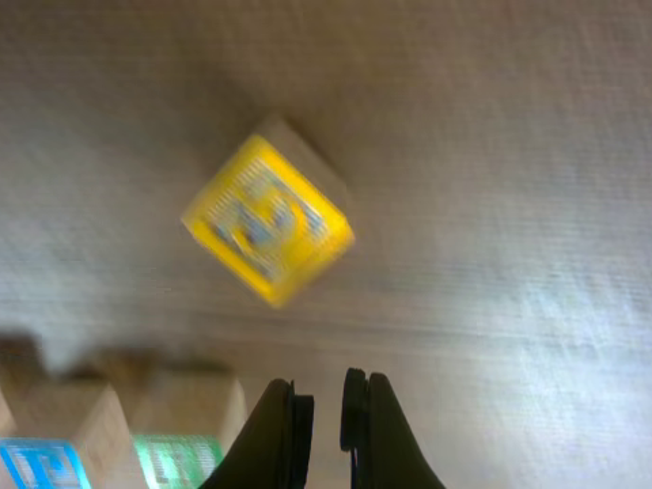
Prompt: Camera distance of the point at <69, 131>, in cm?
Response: approx. 13.4 cm

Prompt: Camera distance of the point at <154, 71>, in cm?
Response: approx. 12.6 cm

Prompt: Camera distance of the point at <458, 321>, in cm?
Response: approx. 15.7 cm

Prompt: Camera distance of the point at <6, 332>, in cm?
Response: approx. 16.4 cm

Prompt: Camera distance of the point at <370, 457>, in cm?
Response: approx. 6.2 cm

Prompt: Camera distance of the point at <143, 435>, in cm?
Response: approx. 14.6 cm

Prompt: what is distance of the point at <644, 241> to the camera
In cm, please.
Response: approx. 14.3 cm

